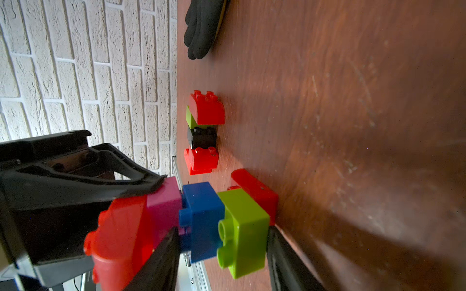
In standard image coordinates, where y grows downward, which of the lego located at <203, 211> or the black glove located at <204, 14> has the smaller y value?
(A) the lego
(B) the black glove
(B) the black glove
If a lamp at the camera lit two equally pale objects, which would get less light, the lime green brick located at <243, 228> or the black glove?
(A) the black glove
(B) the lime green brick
(A) the black glove
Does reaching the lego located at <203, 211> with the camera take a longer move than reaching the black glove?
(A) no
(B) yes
(A) no
